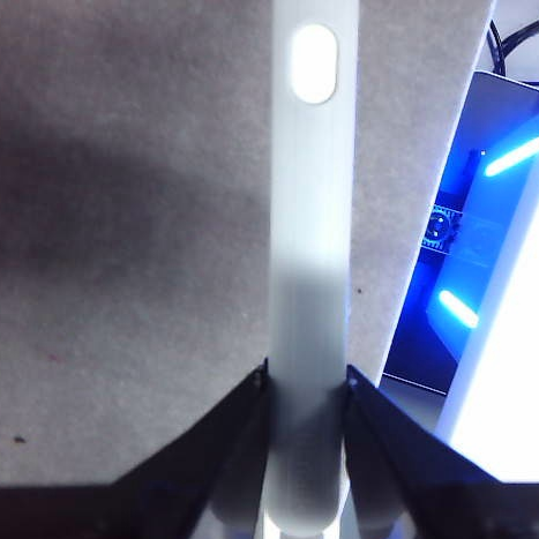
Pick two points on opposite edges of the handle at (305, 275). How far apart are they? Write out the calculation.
Actual size ≈ 1.7 cm
Opposite edges: (270, 275), (349, 277)
Apparent size = √((349 − 270)² + (277 − 275)²) = 79 px
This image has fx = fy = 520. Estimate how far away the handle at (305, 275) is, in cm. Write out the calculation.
Depth = focal length × actual size / apparent size = 520 × 1.7 / 79 = 11.2 cm
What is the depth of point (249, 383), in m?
0.117
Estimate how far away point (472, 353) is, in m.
0.257
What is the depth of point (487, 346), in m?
0.248
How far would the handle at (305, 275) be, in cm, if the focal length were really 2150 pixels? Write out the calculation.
Depth = focal length × actual size / apparent size = 2150 × 1.7 / 79 = 46.3 cm
